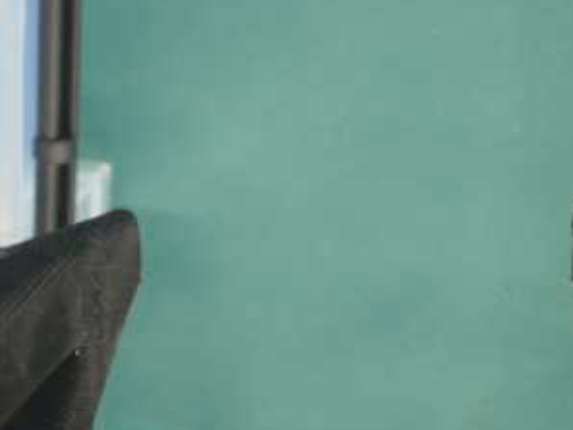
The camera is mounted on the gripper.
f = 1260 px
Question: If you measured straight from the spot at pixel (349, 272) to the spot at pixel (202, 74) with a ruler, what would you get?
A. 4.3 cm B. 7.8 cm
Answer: B

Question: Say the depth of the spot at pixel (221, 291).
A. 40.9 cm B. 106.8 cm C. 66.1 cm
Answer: A

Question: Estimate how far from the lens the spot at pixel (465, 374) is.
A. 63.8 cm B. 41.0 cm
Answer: B

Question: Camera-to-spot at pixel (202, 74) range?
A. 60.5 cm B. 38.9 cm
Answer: B

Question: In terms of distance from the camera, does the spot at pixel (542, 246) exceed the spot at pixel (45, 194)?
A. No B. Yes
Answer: B

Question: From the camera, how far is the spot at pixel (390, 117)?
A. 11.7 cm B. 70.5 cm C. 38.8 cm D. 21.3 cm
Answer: C

